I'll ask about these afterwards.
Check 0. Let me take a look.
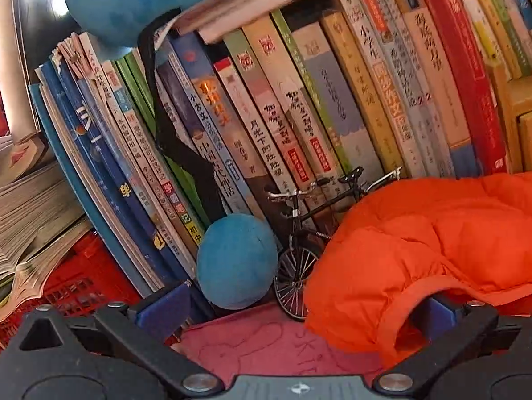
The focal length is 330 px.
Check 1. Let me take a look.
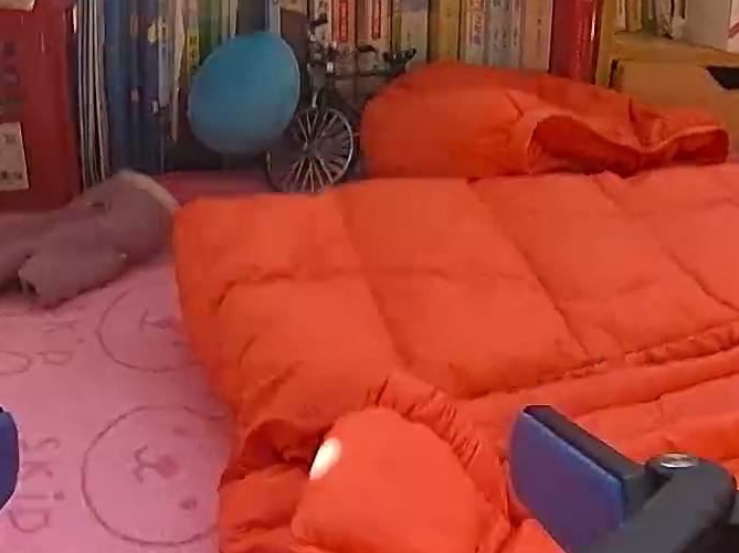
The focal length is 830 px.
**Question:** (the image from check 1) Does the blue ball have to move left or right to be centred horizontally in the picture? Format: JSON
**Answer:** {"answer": "right"}

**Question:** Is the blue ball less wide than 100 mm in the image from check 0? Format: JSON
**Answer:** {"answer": true}

